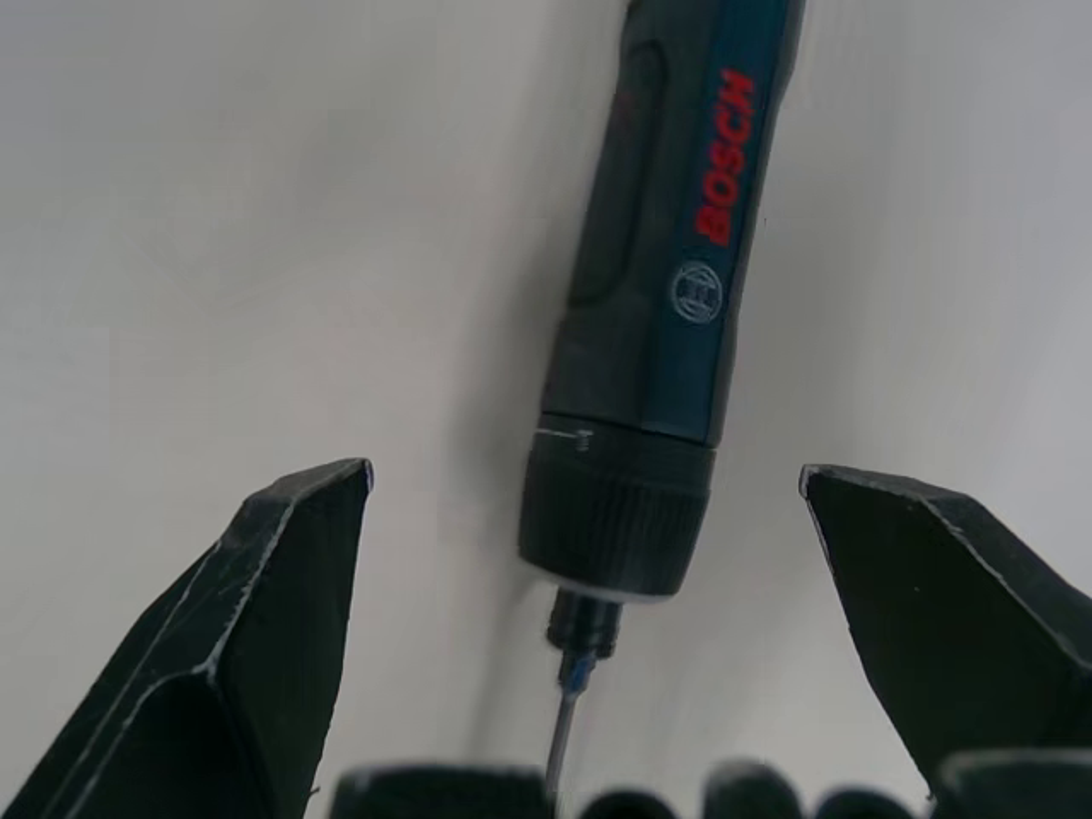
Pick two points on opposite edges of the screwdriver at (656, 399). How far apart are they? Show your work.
Actual size ~ 3.3 cm
Edge pixels: (546, 376), (723, 413)
Size in pixels = sqrt((723 - 546)**2 + (413 - 376)**2) = 181 px
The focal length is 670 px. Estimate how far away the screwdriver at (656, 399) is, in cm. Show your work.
Distance = focal length * actual size / size in pixels = 670 * 3.3 / 181 = 12.2 cm
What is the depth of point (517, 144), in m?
0.14
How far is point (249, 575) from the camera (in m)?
0.07
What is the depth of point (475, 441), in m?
0.14
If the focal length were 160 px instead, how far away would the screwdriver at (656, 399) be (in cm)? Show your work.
Distance = focal length * actual size / size in pixels = 160 * 3.3 / 181 = 2.9 cm
